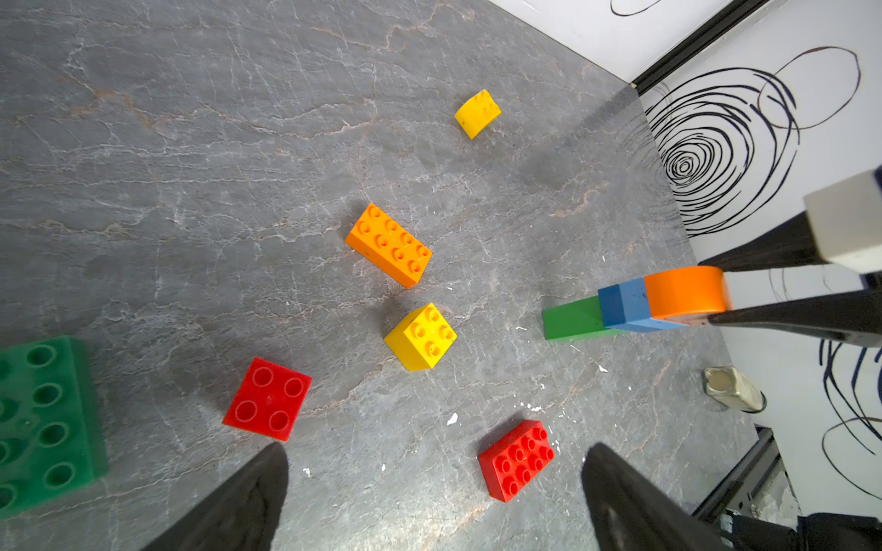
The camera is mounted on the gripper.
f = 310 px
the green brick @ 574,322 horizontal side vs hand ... right
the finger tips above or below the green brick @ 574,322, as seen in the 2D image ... below
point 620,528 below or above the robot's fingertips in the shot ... below
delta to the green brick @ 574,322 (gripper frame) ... 5.3 inches right, 3.3 inches down and 7.4 inches forward
